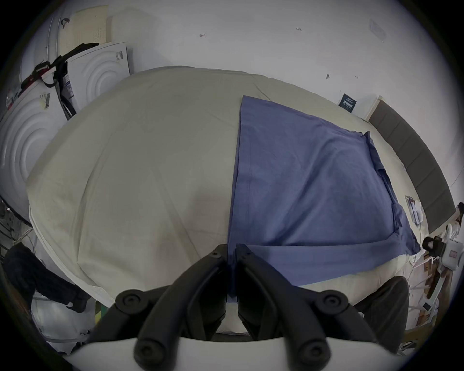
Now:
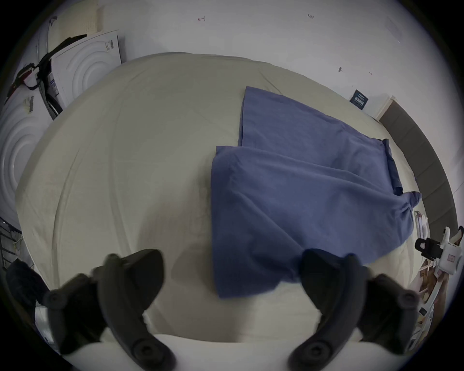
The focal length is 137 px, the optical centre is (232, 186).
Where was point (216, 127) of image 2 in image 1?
[224, 121]
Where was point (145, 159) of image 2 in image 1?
[176, 138]
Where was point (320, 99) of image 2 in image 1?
[305, 103]
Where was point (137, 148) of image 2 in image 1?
[168, 132]
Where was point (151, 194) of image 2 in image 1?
[183, 157]
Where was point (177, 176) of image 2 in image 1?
[201, 147]
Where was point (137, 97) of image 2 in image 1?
[159, 101]
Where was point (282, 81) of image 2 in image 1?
[272, 90]
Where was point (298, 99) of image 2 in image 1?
[284, 103]
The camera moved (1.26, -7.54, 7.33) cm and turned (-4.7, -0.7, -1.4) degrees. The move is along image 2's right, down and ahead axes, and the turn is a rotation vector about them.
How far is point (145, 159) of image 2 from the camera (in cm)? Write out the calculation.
Match in image 1: (176, 138)
Lens distortion: too large to triangulate
Depth ~ 15.1 cm
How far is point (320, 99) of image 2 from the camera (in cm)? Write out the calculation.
Match in image 1: (305, 103)
Lens distortion: too large to triangulate
Depth ~ 36.6 cm
